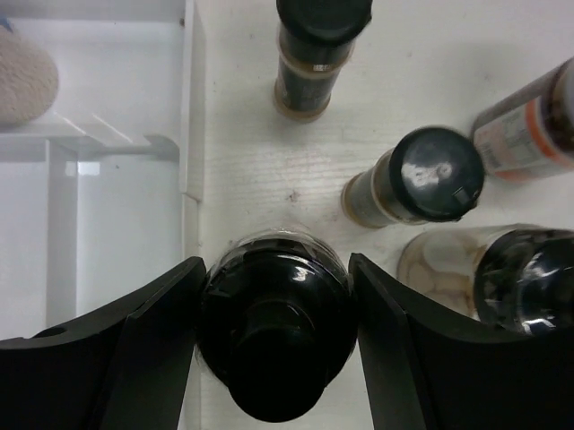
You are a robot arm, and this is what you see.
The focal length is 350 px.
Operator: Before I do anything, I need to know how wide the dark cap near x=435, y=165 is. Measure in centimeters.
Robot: About 4 cm, judging by the image.
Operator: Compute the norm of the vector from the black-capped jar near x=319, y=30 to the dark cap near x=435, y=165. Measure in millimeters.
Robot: 72 mm
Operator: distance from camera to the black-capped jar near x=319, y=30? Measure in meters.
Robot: It's roughly 0.14 m from the lens.
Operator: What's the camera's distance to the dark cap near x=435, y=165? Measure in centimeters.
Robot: Around 14 cm.
